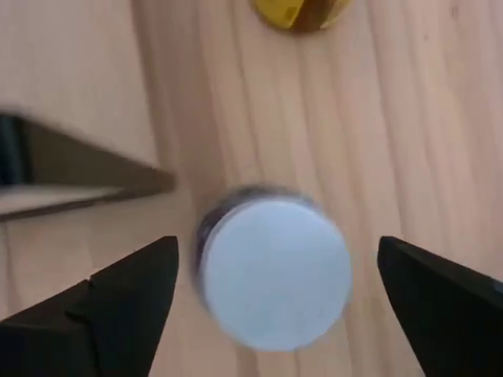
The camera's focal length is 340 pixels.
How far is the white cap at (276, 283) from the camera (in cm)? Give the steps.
Real size ≈ 4.7 cm
Edge pixels: (267, 198), (284, 350)
Apparent size = √((284 - 267)² + (350 - 198)²) = 153 px
Depth = focal length × real size / apparent size = 340 × 4.7 / 153 = 10.4 cm
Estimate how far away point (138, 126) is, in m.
0.215
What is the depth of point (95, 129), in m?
0.213
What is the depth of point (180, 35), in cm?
22.0
